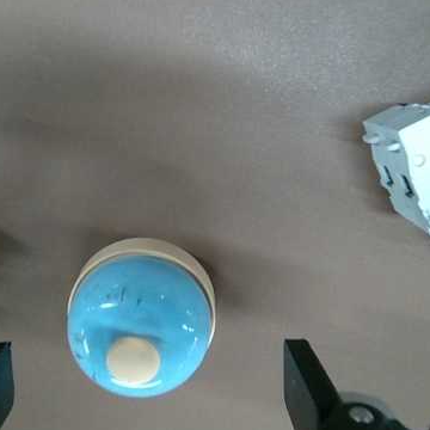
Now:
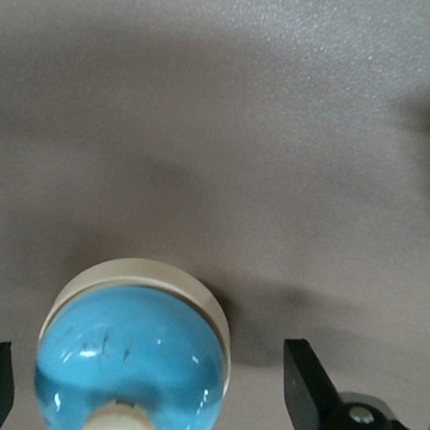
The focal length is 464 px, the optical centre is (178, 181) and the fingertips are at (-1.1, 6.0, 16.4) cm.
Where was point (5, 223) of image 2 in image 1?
[44, 212]
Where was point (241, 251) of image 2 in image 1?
[223, 231]
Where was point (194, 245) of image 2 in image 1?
[187, 227]
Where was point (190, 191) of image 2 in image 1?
[184, 186]
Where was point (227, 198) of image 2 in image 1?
[212, 191]
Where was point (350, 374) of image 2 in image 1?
[307, 328]
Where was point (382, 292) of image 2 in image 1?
[330, 262]
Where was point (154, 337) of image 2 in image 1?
[159, 291]
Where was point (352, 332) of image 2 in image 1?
[308, 294]
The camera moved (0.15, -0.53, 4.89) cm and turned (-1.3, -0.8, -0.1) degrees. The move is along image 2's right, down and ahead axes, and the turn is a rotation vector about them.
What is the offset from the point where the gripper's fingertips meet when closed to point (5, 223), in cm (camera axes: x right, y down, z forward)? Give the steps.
In image 1: (44, 212)
Lens distortion: small
Corrected for the turn = (44, 212) rotated by (1.3, 0.8, 0.1) degrees = (51, 201)
Disparity in x = 51 - 5 = 46 px
Pixels from centre = 51 - 178 = -127 px
Depth = (focal length * move right - pixels from centre * move ahead) / disparity = (464 * 0.15 - (-127) * 4.89) / 46 = (69.6 - (-621.03)) / 46 = 690.63 / 46 = 15.0 cm
Right of the camera = (x - centre x) * depth / focal length = (5 - 178) * 15.0 / 464 = -5.6 cm
Down from the camera = (y - centre y) * depth / focal length = (223 - 181) * 15.0 / 464 = 1.4 cm
Offset = (right, down, depth) - fingertips = (-5.6, 1.4, 15.0) - (-1.1, 6.0, 16.4) = (-4.5, -4.6, -1.4) cm
Between the fingers? no
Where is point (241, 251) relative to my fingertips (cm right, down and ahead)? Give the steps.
In image 1: (223, 231)
Lens distortion: small
Corrected for the turn = (223, 231) rotated by (1.3, 0.8, 0.1) degrees = (229, 221)
Disparity in y = 221 - 251 = -30 px
Pixels from centre = 221 - 181 = 40 px
Depth = (focal length * move down - pixels from centre * move ahead) / disparity = (464 * (-0.53) - 40 * 4.89) / (-30) = (-245.92 - 195.6) / (-30) = -441.52 / (-30) = 14.7 cm
Right of the camera = (x - centre x) * depth / focal length = (241 - 178) * 14.7 / 464 = 2.0 cm
Down from the camera = (y - centre y) * depth / focal length = (251 - 181) * 14.7 / 464 = 2.2 cm
Offset = (right, down, depth) - fingertips = (2.0, 2.2, 14.7) - (-1.1, 6.0, 16.4) = (3.1, -3.8, -1.7) cm
Between the fingers? no
